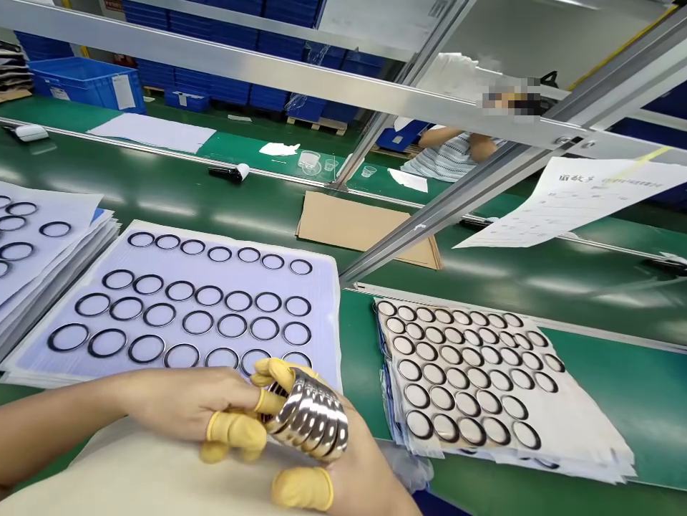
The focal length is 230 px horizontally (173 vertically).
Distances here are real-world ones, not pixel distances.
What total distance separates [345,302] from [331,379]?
0.290 m

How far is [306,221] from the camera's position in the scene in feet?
2.718

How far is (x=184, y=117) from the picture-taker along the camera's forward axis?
2.460 metres

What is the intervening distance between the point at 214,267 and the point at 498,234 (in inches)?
18.83

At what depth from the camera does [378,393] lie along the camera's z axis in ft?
1.886

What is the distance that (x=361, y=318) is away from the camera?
67.1 centimetres

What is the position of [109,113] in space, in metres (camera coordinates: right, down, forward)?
(-1.462, -1.266, 1.023)

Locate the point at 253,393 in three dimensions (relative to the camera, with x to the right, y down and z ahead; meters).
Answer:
(-0.065, 0.136, 0.161)

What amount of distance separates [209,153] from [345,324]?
3.596 ft

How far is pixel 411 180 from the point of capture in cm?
144.5

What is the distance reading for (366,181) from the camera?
4.069 ft

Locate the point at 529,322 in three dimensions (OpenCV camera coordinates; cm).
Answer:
(53.9, 26.3, 96.1)

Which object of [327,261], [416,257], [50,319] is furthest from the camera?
[416,257]

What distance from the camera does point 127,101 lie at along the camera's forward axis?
101.3 centimetres

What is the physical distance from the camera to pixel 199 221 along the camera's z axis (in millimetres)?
914

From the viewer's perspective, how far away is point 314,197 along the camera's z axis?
3.135ft

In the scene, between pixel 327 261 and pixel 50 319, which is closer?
pixel 50 319

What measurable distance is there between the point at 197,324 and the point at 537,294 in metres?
1.753

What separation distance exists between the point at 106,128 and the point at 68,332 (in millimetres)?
1216

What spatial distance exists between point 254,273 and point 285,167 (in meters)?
0.842

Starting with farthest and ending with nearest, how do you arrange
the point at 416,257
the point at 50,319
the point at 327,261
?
the point at 416,257 > the point at 327,261 > the point at 50,319
